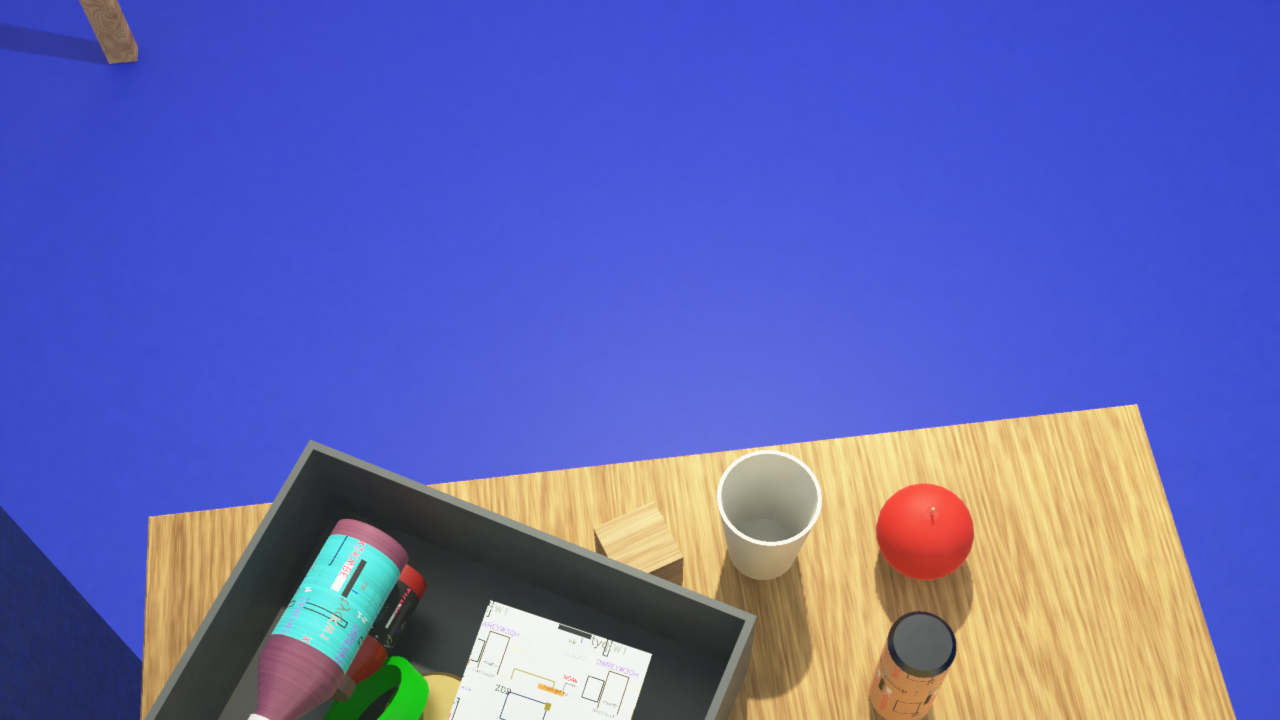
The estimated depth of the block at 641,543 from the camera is 1.31 m.
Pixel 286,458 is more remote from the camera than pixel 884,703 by 1.10 m.
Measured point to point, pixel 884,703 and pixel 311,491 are 0.51 m apart.
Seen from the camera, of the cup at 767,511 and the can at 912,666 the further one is the cup.
